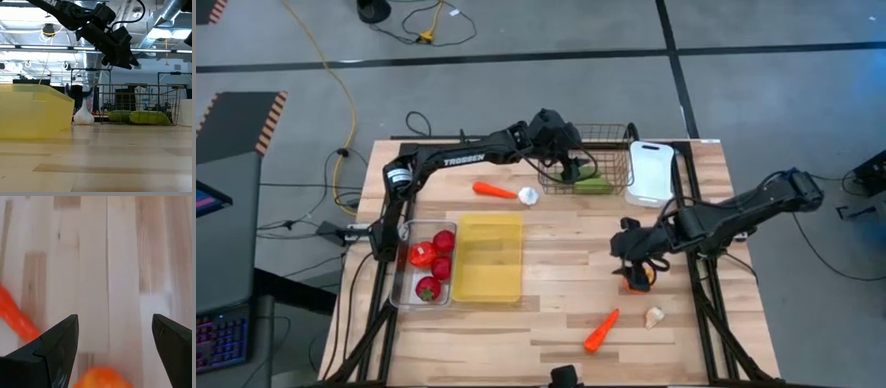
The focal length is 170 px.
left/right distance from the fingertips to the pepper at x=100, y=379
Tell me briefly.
Probably 0.4 inches left.

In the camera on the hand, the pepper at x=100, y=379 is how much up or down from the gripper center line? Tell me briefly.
4.0 inches down relative to the gripper axis.

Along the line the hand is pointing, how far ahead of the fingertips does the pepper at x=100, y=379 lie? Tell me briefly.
About 2.0 inches.

